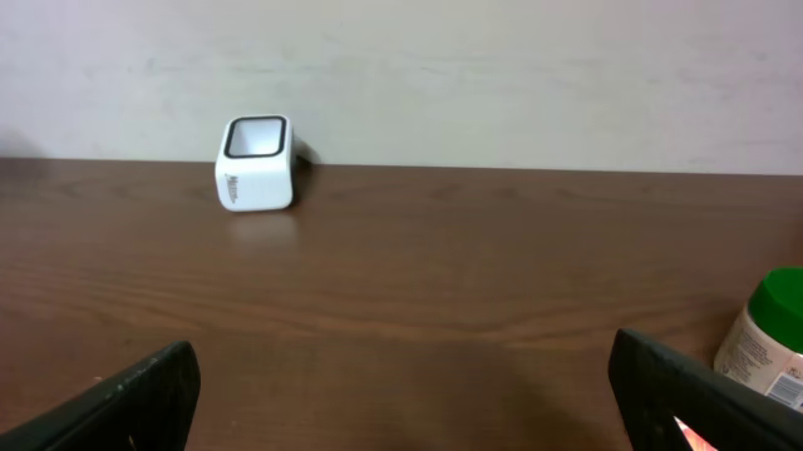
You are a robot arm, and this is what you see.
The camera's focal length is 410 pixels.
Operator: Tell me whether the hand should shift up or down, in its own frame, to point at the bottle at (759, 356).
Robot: Down.
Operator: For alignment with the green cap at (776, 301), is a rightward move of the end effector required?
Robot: Yes.
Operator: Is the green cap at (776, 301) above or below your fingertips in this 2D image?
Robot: Above.
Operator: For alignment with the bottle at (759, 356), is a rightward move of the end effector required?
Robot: Yes.
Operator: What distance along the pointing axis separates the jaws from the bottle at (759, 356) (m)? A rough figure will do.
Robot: 0.12 m.
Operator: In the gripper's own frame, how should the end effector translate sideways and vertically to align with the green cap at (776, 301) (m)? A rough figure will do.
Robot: Right 0.23 m, down 0.07 m.
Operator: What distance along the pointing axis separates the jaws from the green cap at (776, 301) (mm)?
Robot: 130 mm.
